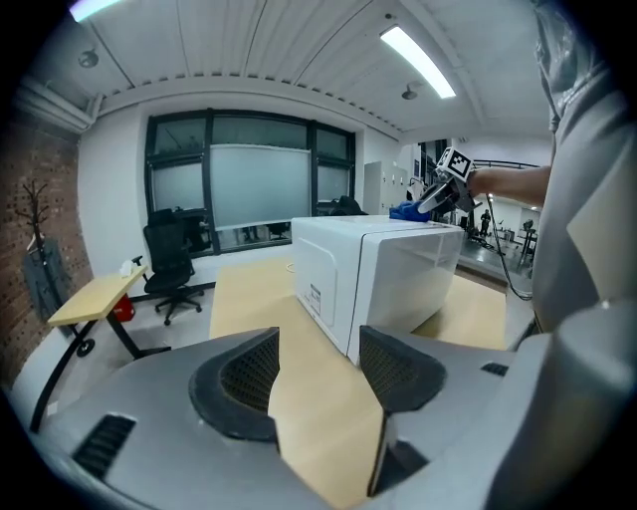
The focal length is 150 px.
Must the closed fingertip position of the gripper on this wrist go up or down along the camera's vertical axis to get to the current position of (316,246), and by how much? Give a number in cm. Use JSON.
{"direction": "up", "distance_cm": 6.9}

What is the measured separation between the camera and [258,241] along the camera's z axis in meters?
2.488

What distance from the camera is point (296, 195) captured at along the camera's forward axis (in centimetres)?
253.3

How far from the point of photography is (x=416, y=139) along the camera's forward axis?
2.553 m

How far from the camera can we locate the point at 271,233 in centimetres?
256.9

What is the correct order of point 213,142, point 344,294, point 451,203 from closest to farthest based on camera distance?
point 344,294, point 451,203, point 213,142

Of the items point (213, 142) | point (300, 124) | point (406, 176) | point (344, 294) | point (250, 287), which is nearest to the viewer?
point (344, 294)

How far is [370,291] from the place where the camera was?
0.633 feet

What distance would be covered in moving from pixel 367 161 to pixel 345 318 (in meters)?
3.184

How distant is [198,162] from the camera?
1615 mm

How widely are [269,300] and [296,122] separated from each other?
9.726 feet

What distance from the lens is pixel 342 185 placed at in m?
2.917

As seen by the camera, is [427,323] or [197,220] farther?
[197,220]

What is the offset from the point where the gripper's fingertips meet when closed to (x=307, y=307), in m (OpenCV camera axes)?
(-0.046, 0.100, 0.307)

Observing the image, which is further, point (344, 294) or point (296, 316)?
point (296, 316)

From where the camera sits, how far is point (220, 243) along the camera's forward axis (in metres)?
2.168

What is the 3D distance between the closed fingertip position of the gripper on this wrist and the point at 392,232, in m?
0.154

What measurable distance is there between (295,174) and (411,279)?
267.4 cm

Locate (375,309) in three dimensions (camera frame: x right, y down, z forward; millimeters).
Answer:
(81, 81, 206)

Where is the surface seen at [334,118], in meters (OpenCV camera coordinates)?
(0.257, -2.393, 2.110)

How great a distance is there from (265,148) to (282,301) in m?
2.544

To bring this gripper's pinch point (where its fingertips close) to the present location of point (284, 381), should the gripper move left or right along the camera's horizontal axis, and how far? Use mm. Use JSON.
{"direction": "left", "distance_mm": 75}

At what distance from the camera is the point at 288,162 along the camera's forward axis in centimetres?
230.0

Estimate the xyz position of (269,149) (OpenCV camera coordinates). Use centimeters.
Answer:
(-82.6, -168.9, 209.0)

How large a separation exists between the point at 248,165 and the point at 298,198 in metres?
0.989

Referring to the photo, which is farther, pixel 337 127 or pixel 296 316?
pixel 337 127

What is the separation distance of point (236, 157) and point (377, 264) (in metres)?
2.627
